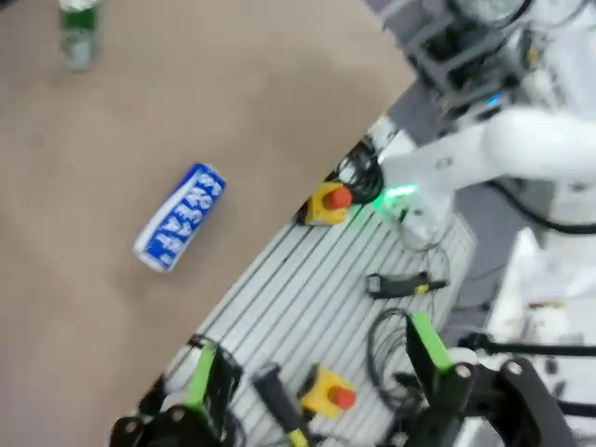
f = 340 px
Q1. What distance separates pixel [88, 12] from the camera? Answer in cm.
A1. 26.9

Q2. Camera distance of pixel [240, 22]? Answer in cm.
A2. 50.8

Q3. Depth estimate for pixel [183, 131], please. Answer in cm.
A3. 43.8

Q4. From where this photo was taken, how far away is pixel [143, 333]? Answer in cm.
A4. 38.1

